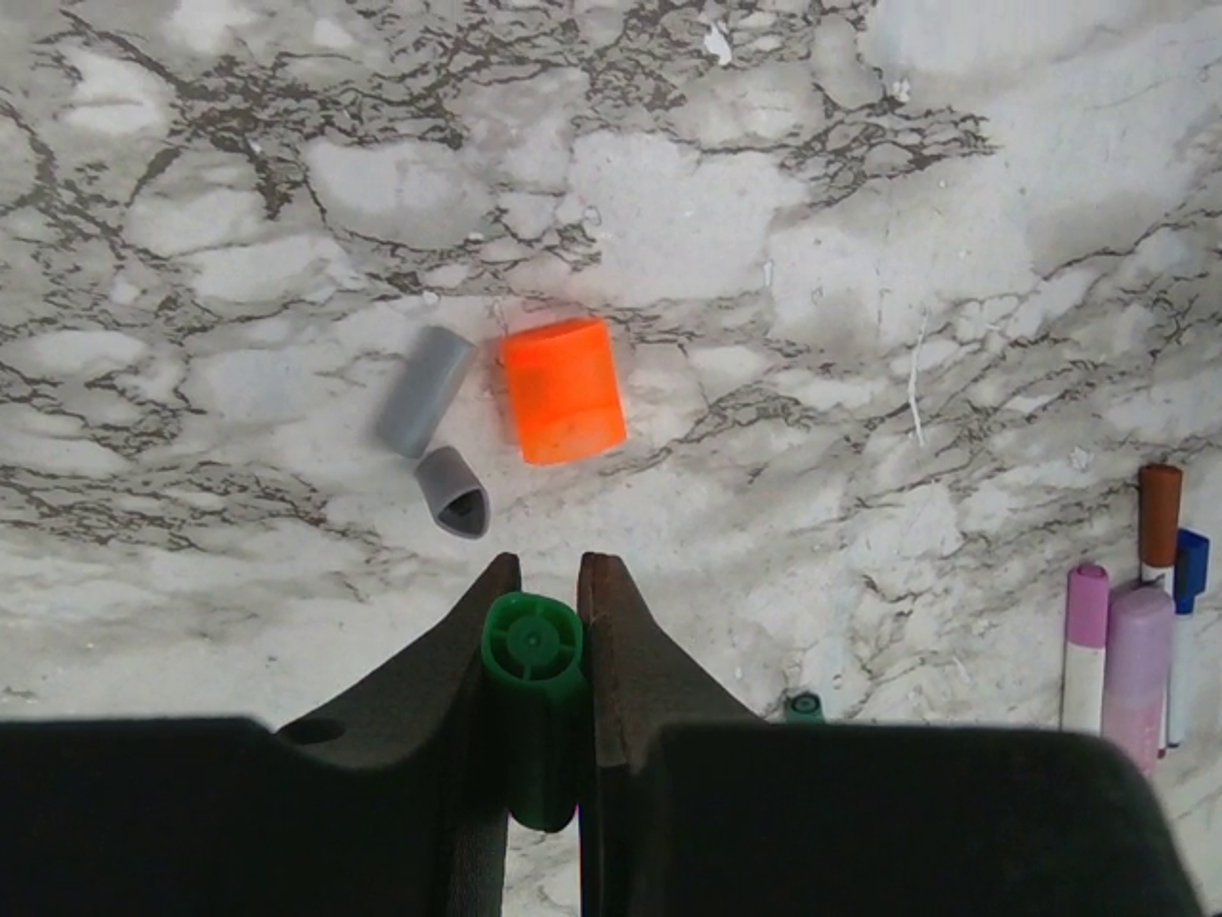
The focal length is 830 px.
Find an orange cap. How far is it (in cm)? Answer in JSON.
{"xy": [560, 354], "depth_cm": 19.3}
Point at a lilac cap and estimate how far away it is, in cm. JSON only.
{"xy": [1089, 577], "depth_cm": 29.6}
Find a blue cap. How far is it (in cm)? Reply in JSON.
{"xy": [1190, 543], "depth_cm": 30.7}
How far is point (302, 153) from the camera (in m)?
0.174
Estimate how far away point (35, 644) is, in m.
0.187
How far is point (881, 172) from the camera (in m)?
0.223
